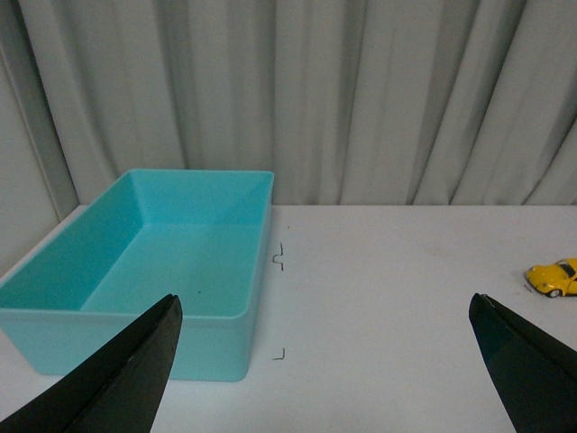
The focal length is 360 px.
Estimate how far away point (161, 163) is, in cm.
58.9
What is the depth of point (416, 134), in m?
0.579
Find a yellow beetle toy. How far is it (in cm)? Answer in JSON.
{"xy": [555, 276], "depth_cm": 46.4}
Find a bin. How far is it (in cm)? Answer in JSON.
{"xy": [154, 262], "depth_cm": 53.1}
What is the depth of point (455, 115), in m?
0.564
